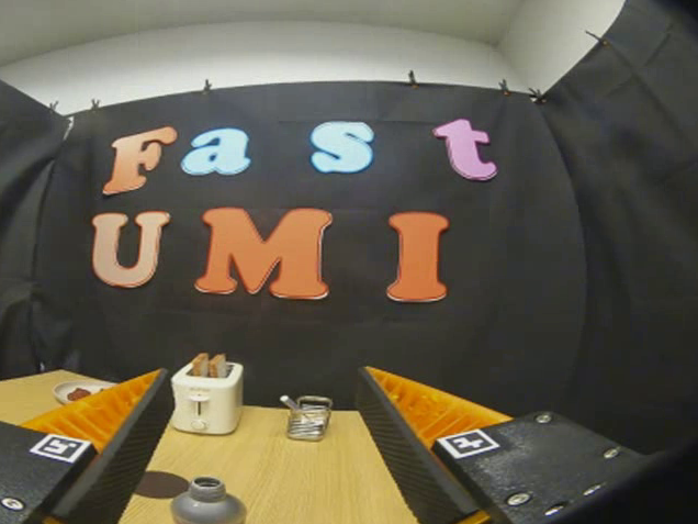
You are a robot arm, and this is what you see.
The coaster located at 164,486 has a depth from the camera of 39.7 cm.
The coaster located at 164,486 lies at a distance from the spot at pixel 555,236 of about 114.0 cm.
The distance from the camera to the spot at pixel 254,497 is 43.5 cm.
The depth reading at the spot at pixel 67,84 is 100.4 cm.
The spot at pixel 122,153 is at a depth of 89.3 cm.
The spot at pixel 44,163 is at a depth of 81.0 cm.
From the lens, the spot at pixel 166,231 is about 87.7 cm away.
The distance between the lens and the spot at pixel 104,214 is 87.0 cm.
